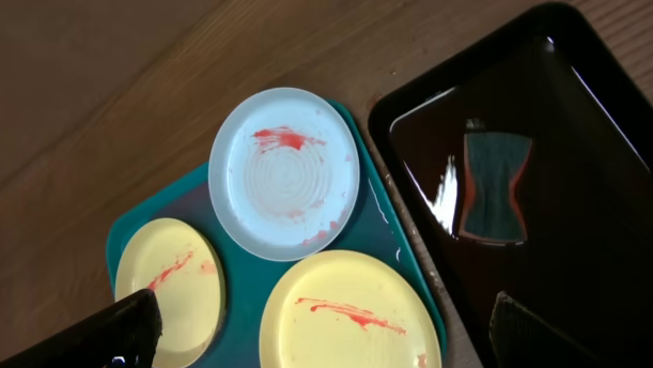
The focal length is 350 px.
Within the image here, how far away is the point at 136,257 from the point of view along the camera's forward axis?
0.477 m

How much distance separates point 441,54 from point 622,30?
14.2 cm

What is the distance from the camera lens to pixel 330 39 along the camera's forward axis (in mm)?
401

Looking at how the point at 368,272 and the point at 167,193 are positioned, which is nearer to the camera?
the point at 368,272

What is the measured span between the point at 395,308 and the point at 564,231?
6.21 inches

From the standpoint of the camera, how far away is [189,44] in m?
0.494

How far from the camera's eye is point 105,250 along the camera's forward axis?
52.3cm

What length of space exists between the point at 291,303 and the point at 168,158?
27.2cm

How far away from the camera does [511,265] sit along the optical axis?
29.9 cm

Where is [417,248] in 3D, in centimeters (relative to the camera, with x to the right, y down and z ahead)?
(8.7, 6.2, 33.2)

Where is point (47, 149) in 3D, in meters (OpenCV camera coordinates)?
(-0.500, -0.062, 0.611)

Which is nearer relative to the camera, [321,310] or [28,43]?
[321,310]

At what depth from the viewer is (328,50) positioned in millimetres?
400

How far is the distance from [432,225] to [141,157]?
0.424 meters

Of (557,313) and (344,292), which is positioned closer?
(557,313)

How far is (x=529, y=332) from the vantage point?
0.079 meters

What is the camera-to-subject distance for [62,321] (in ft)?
1.799
